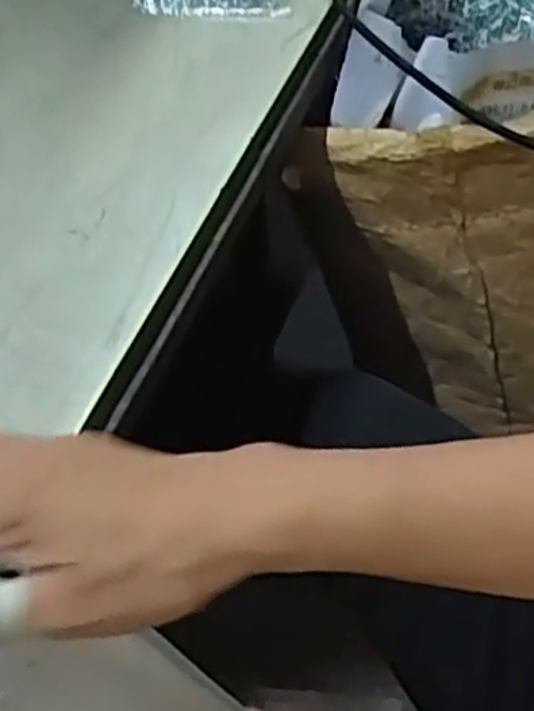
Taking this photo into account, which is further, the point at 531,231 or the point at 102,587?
the point at 531,231

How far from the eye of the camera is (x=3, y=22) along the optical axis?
1.834ft

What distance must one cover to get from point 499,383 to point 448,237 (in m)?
0.154

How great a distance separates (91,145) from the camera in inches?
19.25

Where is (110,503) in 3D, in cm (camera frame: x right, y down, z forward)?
(-5.2, 4.9, 29.9)

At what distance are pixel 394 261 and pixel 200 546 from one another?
37.0cm

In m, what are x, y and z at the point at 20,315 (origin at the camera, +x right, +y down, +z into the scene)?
(-0.116, -0.018, 0.435)

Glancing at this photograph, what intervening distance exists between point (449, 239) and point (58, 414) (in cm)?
29.9

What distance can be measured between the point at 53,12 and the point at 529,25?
307 millimetres

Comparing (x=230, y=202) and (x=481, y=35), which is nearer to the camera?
(x=230, y=202)

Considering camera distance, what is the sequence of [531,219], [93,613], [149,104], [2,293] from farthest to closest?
[531,219], [149,104], [2,293], [93,613]

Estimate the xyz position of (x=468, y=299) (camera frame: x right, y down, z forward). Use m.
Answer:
(0.143, -0.040, 0.620)

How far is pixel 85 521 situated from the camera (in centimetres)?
29.3

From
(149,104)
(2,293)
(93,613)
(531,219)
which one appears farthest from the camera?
(531,219)

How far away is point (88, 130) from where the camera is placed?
1.622 ft

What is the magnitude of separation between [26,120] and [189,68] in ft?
0.318

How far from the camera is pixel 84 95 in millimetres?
510

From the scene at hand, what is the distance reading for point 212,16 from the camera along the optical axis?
0.554 m

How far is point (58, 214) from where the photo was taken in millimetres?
466

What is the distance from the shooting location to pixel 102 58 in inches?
20.83

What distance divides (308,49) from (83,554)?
1.204ft

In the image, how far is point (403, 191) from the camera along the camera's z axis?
0.564m

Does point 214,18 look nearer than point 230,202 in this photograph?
No
